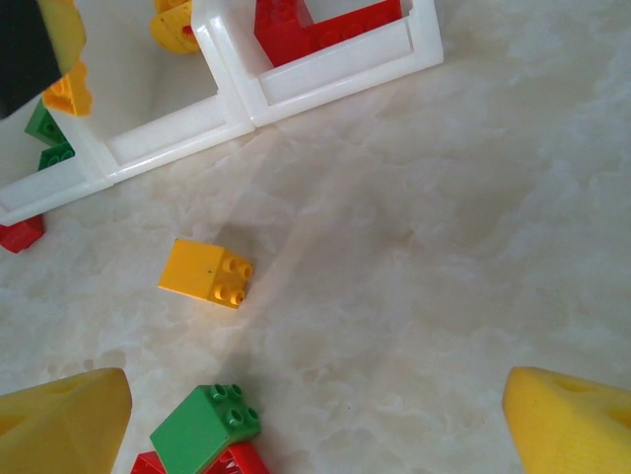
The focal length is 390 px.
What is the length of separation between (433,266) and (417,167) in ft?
0.20

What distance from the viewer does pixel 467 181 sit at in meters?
0.21

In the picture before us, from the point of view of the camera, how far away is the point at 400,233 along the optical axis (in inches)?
8.62

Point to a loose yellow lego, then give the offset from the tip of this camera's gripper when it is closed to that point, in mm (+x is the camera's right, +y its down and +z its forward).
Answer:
(206,273), offset (-63, -17, 127)

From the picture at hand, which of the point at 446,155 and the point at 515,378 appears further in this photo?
the point at 446,155

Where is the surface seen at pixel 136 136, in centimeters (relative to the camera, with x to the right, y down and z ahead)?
(-12.3, -7.2, 26.4)

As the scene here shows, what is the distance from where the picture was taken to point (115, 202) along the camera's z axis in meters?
0.32

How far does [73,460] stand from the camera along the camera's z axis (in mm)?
73

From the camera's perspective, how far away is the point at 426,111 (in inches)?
9.41

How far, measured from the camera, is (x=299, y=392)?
8.27 inches

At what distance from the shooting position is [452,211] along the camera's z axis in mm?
212

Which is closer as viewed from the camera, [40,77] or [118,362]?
[40,77]

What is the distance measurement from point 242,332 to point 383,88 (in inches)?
7.14

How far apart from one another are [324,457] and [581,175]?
0.19m

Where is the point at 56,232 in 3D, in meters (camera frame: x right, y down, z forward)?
(-0.226, -0.007, 0.335)

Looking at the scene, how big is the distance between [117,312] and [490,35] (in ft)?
1.02

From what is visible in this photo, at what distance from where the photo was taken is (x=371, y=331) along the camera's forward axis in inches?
8.15

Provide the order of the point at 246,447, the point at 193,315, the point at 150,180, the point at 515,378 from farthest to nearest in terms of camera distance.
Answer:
the point at 150,180, the point at 193,315, the point at 246,447, the point at 515,378
